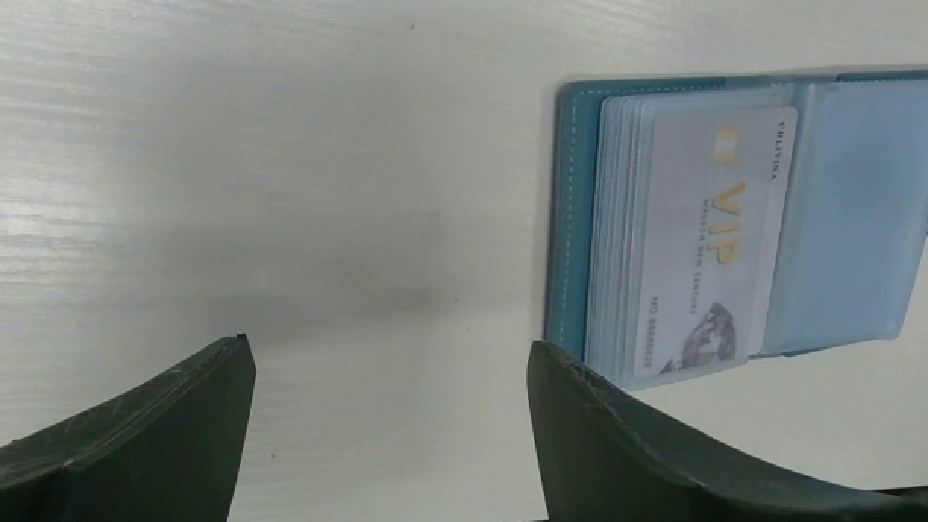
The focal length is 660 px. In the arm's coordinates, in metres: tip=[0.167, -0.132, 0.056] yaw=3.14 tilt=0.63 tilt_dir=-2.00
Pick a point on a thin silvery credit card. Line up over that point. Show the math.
Thin silvery credit card: at (722, 149)
Spot straight below the gripper: (350, 281)
Error right in the image ≈ 0.114 m
Error up in the image ≈ 0.036 m
Image right, in the arm's axes = (cos(yaw), sin(yaw)) = (cos(3.14), sin(3.14)) = (-1.000, 0.002)
Image up, in the arm's axes = (-sin(yaw), cos(yaw)) = (-0.002, -1.000)
Move = error right × image right + error up × image up = 0.114 × (-1.000, 0.002) + 0.036 × (-0.002, -1.000) = (-0.114, -0.036) m
Target = tip + move = (0.167, -0.132) + (-0.114, -0.036) = (0.053, -0.168) m
Length of the move = √((-0.114)² + (-0.036)²) = 0.120 m
Lined up to begin with (within 0.02 m)? 0.120 ≥ 0.02, so no
